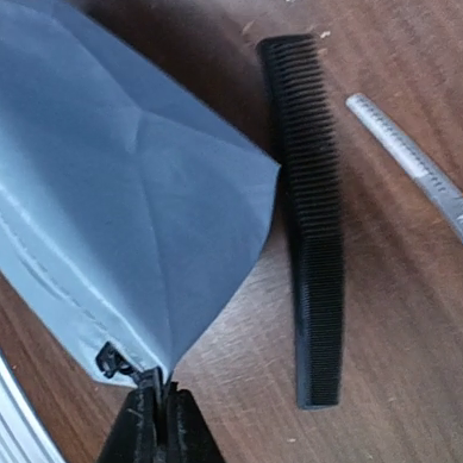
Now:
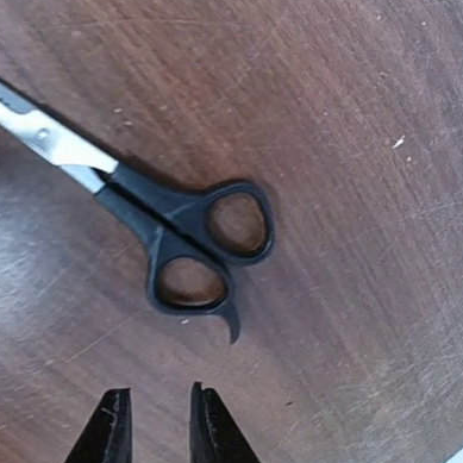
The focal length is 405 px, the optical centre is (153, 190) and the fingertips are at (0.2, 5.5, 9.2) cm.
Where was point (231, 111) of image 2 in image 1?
out of view
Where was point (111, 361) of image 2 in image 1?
[438, 405]
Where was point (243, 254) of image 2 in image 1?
out of view
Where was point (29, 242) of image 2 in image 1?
[423, 298]
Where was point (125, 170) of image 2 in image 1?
out of view
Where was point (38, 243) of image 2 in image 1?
[430, 301]
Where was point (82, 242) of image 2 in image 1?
[462, 305]
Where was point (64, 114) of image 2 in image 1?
out of view
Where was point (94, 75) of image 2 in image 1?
out of view
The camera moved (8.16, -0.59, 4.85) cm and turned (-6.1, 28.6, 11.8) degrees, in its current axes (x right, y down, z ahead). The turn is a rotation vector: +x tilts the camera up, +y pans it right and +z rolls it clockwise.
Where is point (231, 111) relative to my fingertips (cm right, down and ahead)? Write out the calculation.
Same point in image 1: out of view, so can't triangulate
Estimated depth ≈ 12.9 cm
Right of the camera = (x - centre x) × depth / focal length = (231 - 153) × 12.9 / 405 = 2.5 cm
Down from the camera = (y - centre y) × depth / focal length = (111 - 190) × 12.9 / 405 = -2.5 cm
From the fingertips = (right, down, depth) - fingertips = (2.5, -2.5, 12.9) - (0.2, 5.5, 9.2) = (2.3, -8.0, 3.7) cm
If I closed now, would that point be between the fingertips? no
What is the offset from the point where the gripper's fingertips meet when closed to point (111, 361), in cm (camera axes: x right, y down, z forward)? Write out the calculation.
Same point in image 1: (438, 405)
Lens distortion: too large to triangulate
Estimated depth ≈ 14.8 cm
Right of the camera ≈ -1.6 cm
Down from the camera ≈ 6.7 cm
From the fingertips = (right, down, depth) - fingertips = (-1.6, 6.7, 14.8) - (0.2, 5.5, 9.2) = (-1.8, 1.2, 5.6) cm
If I closed now, would that point be between the fingertips? no
